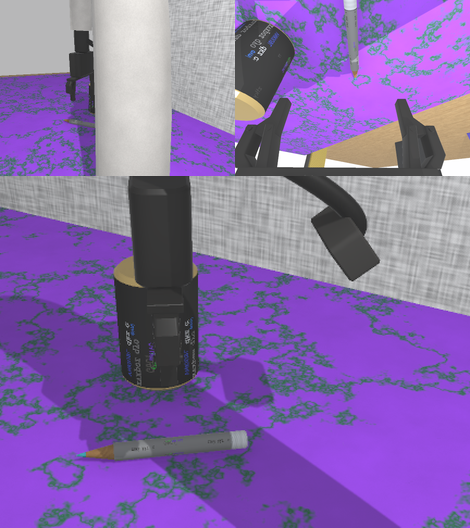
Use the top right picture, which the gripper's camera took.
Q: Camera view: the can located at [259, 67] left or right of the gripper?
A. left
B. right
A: A. left
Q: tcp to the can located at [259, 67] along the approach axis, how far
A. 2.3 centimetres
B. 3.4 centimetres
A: B. 3.4 centimetres
